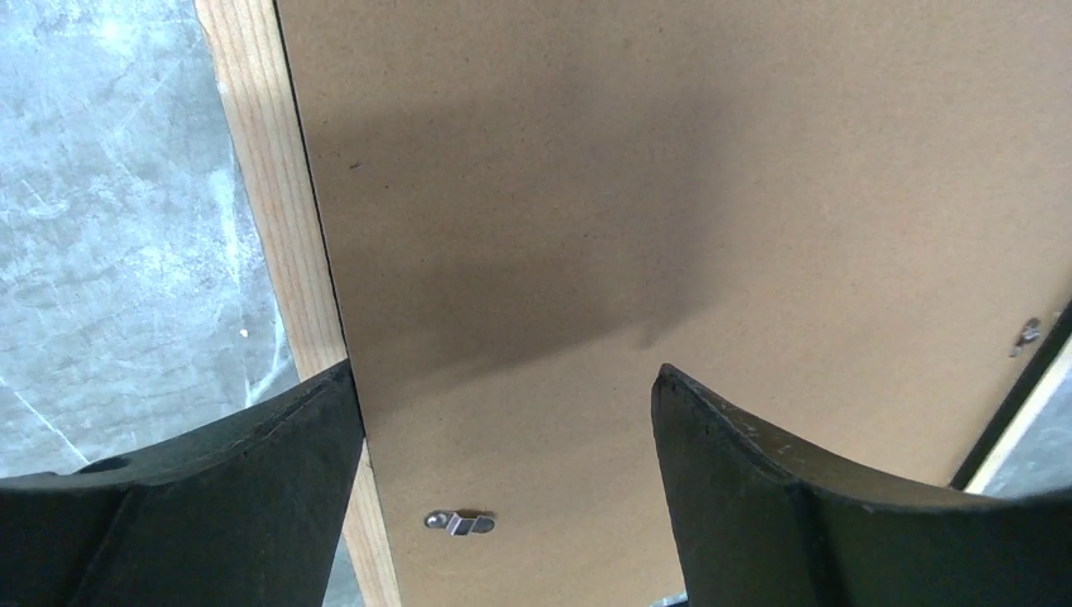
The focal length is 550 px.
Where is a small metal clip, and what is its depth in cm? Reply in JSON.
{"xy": [463, 521], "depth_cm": 21.2}
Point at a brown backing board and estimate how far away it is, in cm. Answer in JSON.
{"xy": [738, 190], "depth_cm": 16.7}
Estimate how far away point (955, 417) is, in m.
0.275
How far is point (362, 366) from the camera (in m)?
0.163
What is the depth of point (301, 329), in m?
0.154
